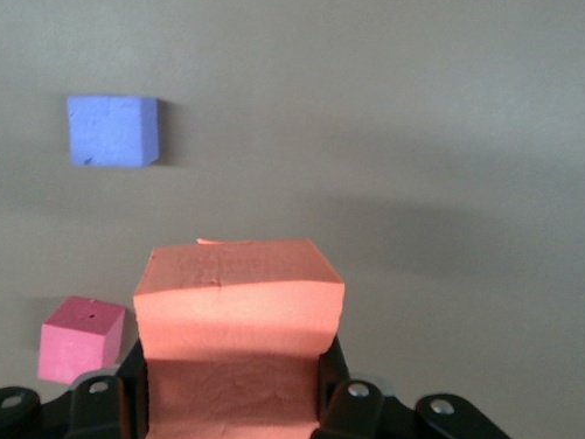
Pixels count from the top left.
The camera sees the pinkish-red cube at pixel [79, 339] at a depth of 423 millimetres.
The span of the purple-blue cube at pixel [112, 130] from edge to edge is 81 millimetres.
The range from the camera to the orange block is 134 millimetres.
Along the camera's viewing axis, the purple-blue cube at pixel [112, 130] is 379 millimetres out.
